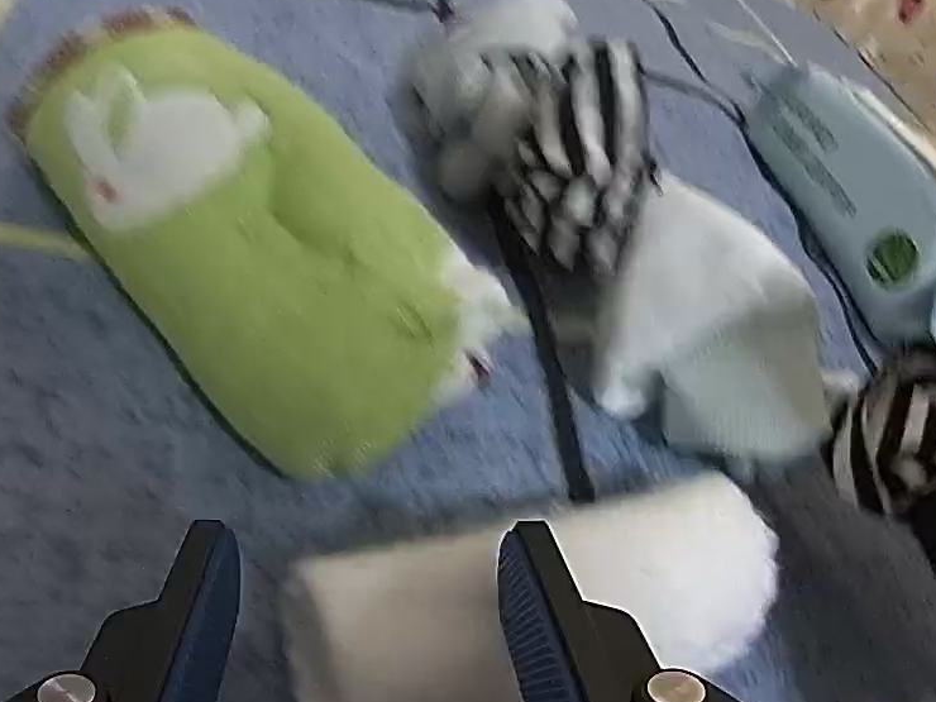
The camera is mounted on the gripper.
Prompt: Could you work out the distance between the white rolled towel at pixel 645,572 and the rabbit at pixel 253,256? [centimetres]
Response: 9.4 centimetres.

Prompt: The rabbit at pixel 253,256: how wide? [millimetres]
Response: 58 millimetres.

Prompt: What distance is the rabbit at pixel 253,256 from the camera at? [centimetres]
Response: 14.5 centimetres.

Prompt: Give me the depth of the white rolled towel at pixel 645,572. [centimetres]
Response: 13.1 centimetres.

